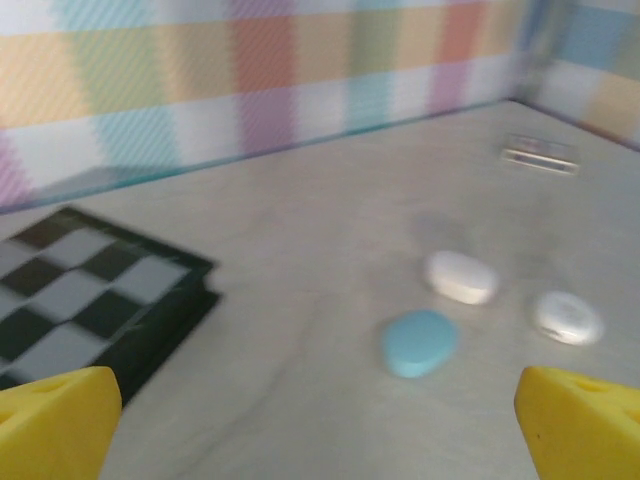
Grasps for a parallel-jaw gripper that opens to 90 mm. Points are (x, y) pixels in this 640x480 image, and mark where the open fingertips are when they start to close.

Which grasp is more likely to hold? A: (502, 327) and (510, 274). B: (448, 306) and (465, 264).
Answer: B

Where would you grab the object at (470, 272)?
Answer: [[417, 272], [497, 301]]

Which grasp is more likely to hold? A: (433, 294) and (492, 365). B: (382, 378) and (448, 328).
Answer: B

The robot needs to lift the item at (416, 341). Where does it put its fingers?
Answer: [[387, 323], [446, 380]]

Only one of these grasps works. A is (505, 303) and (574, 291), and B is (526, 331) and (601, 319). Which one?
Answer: B

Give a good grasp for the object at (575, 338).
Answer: [[523, 300], [604, 345]]

